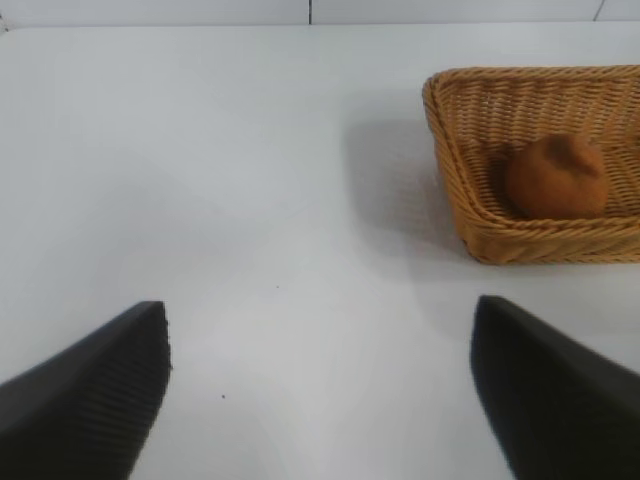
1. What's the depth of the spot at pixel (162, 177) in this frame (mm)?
500 millimetres.
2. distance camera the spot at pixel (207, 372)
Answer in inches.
14.6 inches.
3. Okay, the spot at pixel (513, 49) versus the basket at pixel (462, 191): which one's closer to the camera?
The basket at pixel (462, 191).
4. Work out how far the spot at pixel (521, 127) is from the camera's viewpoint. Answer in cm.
51.7 centimetres.
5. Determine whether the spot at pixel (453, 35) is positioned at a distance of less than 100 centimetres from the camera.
Yes.
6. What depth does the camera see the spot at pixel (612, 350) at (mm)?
391 millimetres.
